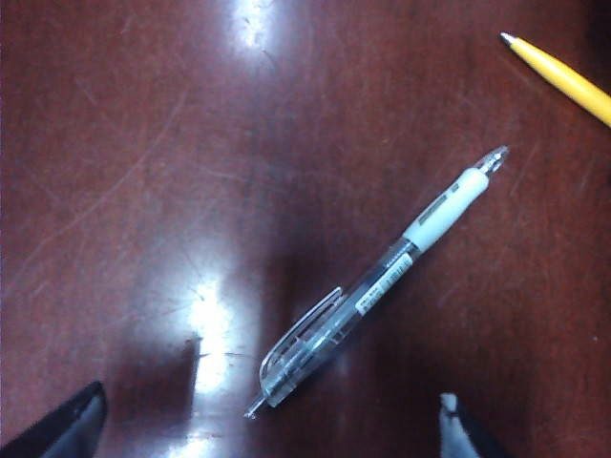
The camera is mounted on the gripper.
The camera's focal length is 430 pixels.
(1) am I lined up on the yellow pen to within 2 inches
Answer in JSON.
Solution: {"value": false}
(2) What is the remaining forward travel for the fingers to reach the yellow pen (inches)? Answer in JSON.
Solution: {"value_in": 5.2}
